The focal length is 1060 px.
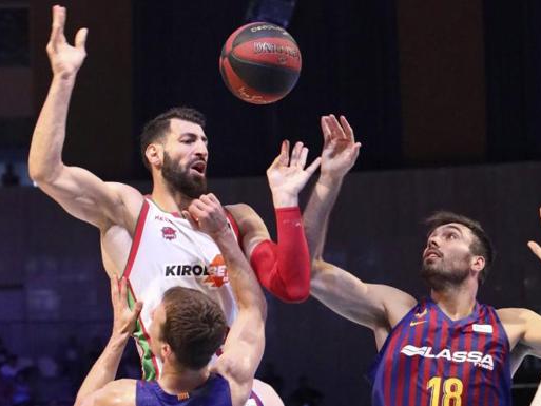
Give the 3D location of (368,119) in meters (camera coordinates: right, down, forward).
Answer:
(1.29, -1.10, 14.00)

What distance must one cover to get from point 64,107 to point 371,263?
31.7 feet

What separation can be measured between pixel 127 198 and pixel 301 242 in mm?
771

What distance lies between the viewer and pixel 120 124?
14256 millimetres

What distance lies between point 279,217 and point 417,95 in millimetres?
10053

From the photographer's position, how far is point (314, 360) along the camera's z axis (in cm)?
1339

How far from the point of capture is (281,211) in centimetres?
440

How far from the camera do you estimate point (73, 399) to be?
11.7 metres

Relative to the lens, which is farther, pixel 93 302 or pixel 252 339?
pixel 93 302

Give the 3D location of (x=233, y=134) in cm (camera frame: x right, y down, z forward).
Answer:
(-49, -92, 1415)

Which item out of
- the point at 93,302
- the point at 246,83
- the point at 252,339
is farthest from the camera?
the point at 93,302

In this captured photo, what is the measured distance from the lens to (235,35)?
5131mm

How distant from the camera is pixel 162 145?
4.64 metres

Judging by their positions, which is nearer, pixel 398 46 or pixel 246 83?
pixel 246 83

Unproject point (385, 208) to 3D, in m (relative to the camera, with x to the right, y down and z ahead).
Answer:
(1.48, 0.07, 13.66)

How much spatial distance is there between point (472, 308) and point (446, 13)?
9605 mm

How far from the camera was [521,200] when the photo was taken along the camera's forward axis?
1334 cm

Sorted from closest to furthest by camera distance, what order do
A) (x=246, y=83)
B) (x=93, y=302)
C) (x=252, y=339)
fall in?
(x=252, y=339) → (x=246, y=83) → (x=93, y=302)

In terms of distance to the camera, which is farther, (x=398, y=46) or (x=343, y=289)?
(x=398, y=46)

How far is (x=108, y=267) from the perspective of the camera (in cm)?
460

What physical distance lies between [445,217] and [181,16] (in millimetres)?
9527

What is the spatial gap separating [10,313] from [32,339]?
0.50 meters

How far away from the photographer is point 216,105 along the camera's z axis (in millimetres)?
14172
